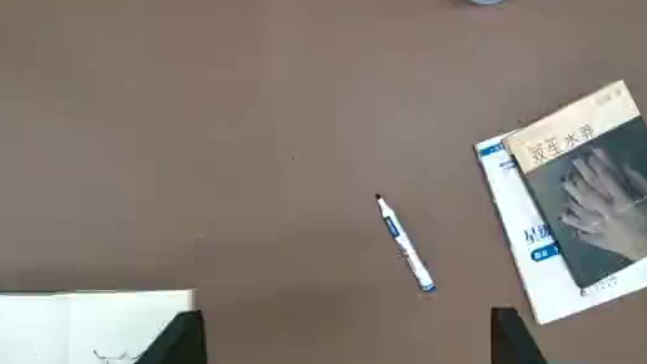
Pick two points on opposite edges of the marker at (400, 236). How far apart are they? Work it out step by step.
Actual span ≈ 13.7 cm
Edge pixels: (377, 194), (430, 291)
Span in pixels = sqrt((430 - 377)^2 + (291 - 194)^2) = 111 px
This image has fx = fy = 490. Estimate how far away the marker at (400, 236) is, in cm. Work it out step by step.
Distance from the camera = focal length * actual span / span in pixels = 490 * 13.7 / 111 = 60.5 cm
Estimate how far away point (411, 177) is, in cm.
62.1
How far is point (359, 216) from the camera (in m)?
0.616
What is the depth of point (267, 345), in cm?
60.2
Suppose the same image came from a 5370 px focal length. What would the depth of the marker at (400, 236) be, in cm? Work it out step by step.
Distance from the camera = focal length * actual span / span in pixels = 5370 * 13.7 / 111 = 662.8 cm
